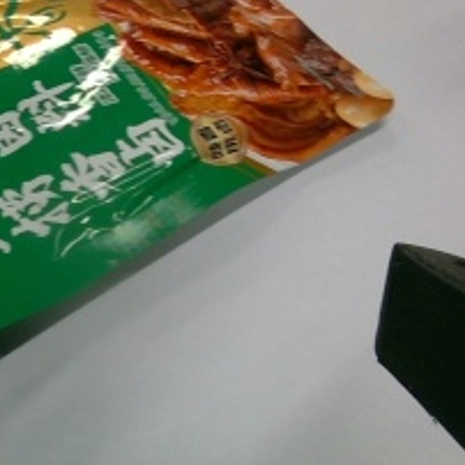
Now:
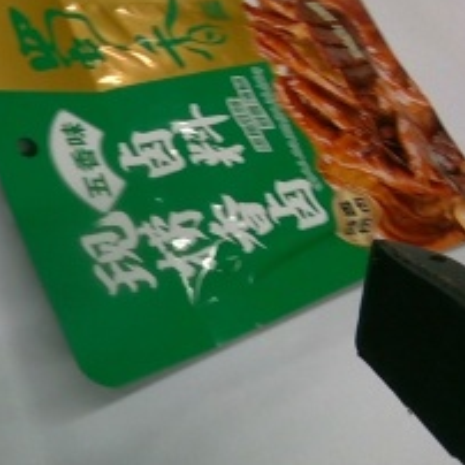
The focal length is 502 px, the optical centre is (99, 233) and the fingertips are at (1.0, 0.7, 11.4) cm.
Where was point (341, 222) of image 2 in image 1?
[202, 147]
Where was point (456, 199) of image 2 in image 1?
[336, 96]
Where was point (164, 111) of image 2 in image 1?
[9, 95]
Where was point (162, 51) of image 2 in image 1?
[3, 43]
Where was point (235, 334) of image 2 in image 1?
[99, 278]
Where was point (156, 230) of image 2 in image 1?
[9, 201]
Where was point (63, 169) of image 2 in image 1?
out of view
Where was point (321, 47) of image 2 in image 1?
out of view
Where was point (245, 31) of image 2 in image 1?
[86, 2]
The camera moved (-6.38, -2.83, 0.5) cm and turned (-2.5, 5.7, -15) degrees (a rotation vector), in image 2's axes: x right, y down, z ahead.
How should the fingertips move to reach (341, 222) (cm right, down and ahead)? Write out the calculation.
In image 1: (202, 147)
Lens distortion: small
With the camera's turn undone = (202, 147) rotated by (2.5, -5.7, 15) degrees = (173, 149)
Disparity in x = 173 - 341 = -168 px
Pixels from centre = 173 - 99 = 74 px
Depth = (focal length * move right - pixels from centre * move ahead) / disparity = (502 * (-6.38) - 74 * 0.5) / (-168) = (-3202.76 - 37) / (-168) = -3239.76 / (-168) = 19.3 cm
Right of the camera = (x - centre x) * depth / focal length = (341 - 99) * 19.3 / 502 = 9.3 cm
Down from the camera = (y - centre y) * depth / focal length = (222 - 233) * 19.3 / 502 = -0.4 cm
From the fingertips = (right, down, depth) - fingertips = (9.3, -0.4, 19.3) - (1.0, 0.7, 11.4) = (8.3, -1.1, 7.9) cm
If I closed now, would that point be between the fingertips? no
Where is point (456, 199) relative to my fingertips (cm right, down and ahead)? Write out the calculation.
In image 1: (336, 96)
Lens distortion: small
With the camera's turn undone = (336, 96) rotated by (2.5, -5.7, 15) degrees = (309, 137)
Disparity in x = 309 - 456 = -147 px
Pixels from centre = 309 - 99 = 210 px
Depth = (focal length * move right - pixels from centre * move ahead) / disparity = (502 * (-6.38) - 210 * 0.5) / (-147) = (-3202.76 - 105) / (-147) = -3307.76 / (-147) = 22.5 cm
Right of the camera ≈ 16.3 cm
Down from the camera ≈ -1.5 cm
From the fingertips = (right, down, depth) - fingertips = (16.3, -1.5, 22.5) - (1.0, 0.7, 11.4) = (15.3, -2.2, 11.1) cm
If I closed now, would that point be between the fingertips? no
